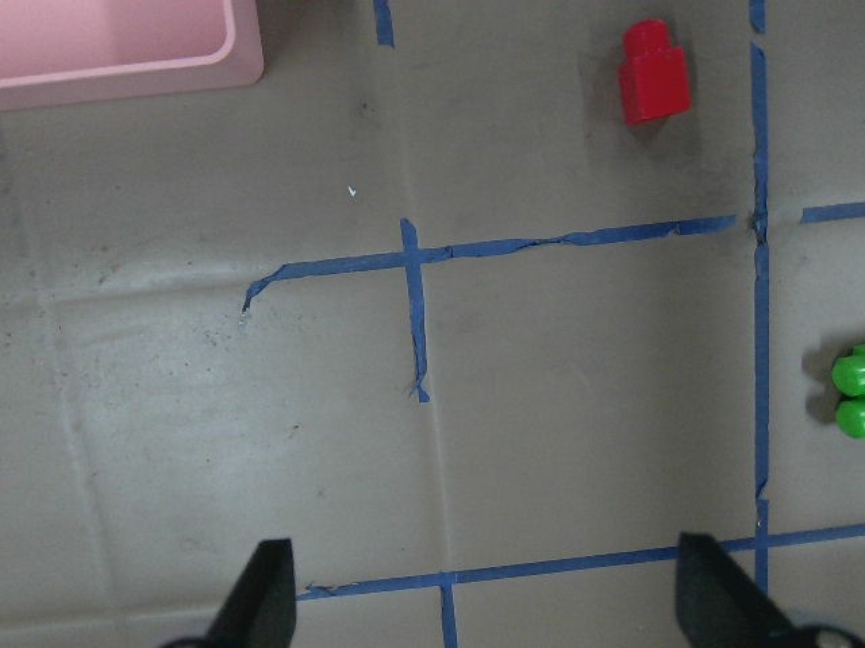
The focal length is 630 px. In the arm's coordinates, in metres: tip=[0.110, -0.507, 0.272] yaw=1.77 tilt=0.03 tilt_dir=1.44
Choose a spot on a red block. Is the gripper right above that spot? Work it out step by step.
Red block: at (653, 74)
Going straight down, the gripper lands at: (442, 359)
Offset right in the picture ≈ 0.127 m
Offset up in the picture ≈ 0.176 m
Picture right, in the arm's axes = (cos(yaw), sin(yaw)) = (cos(1.77), sin(1.77)) = (-0.198, 0.980)
Picture up, in the arm's axes = (-sin(yaw), cos(yaw)) = (-0.980, -0.198)
Move = offset right * picture right + offset up * picture up = 0.127 * (-0.198, 0.980) + 0.176 * (-0.980, -0.198) = (-0.198, 0.090) m
New position = tip + move = (0.110, -0.507) + (-0.198, 0.090) = (-0.088, -0.417) m
Distance to move = sqrt((-0.198)^2 + 0.090^2) = 0.217 m
Lined up (within 0.02 m)? 0.217 >= 0.02, so no
